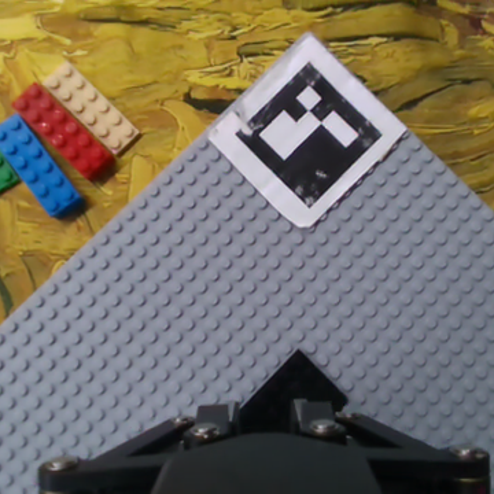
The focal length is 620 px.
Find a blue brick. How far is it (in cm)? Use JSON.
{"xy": [14, 137], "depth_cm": 28.5}
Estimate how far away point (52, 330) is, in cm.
28.5
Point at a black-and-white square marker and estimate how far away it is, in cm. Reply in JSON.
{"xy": [306, 131], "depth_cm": 29.7}
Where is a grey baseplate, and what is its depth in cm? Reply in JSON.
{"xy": [465, 349], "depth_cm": 29.2}
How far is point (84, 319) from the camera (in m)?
0.29
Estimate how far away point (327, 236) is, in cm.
29.4
